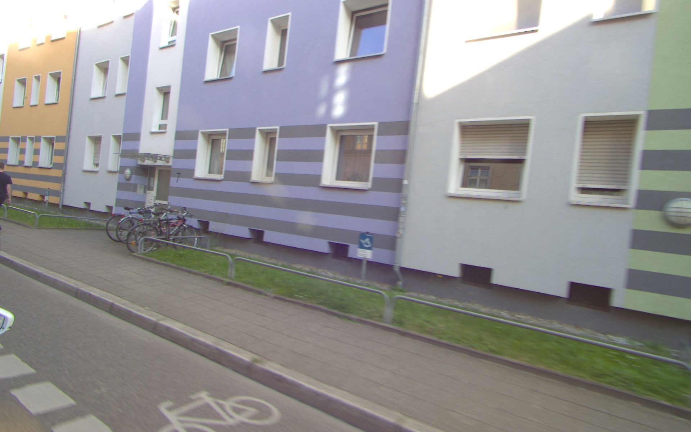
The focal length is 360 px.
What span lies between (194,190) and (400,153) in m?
6.44

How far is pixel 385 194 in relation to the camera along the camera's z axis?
23.8ft

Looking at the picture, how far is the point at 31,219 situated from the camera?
12.1 metres

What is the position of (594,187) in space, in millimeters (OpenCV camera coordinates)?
(3952, -587, 5681)

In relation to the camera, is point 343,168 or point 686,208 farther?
point 343,168

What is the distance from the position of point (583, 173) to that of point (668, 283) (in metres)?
1.90

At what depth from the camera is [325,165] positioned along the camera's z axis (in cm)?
813

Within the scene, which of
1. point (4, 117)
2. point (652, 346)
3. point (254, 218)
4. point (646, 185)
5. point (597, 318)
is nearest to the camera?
point (652, 346)

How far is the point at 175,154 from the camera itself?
36.1ft

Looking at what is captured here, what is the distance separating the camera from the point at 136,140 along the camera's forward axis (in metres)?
12.2

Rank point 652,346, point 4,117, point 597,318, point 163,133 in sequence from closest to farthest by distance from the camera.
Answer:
point 652,346 → point 597,318 → point 163,133 → point 4,117

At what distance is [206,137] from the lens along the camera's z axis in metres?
10.6

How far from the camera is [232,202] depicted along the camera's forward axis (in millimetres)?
9599

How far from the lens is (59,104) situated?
15369mm

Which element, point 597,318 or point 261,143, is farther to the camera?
point 261,143

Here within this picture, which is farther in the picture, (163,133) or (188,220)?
(163,133)

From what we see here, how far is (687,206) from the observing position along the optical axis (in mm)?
4825

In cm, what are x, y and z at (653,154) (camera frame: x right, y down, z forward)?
(440, -98, 509)

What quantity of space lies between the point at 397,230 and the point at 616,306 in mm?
3661

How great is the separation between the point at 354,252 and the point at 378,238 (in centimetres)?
64

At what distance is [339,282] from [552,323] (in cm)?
362

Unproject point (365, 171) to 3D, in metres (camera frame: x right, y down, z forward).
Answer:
(0.41, -1.18, 8.12)

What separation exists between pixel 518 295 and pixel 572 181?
1.97 m
